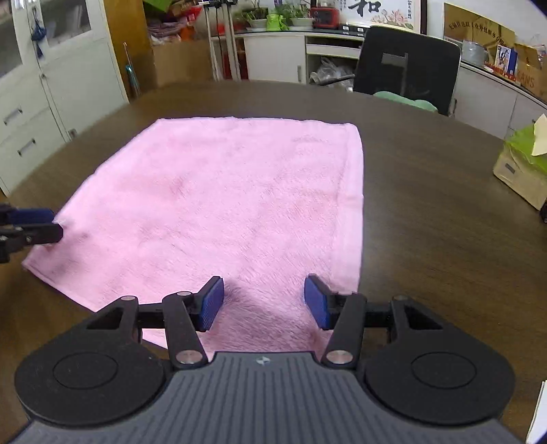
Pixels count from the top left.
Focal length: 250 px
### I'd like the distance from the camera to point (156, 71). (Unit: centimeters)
125.4 cm, roughly.

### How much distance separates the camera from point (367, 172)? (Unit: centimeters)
Its depth is about 24.6 cm.

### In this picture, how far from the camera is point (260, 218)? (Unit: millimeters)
It's 210 mm away.

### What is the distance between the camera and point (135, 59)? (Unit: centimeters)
The camera is 125.7 cm from point (135, 59).

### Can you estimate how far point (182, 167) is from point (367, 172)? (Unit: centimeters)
~20.3 cm

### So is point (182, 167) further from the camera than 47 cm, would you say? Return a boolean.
false

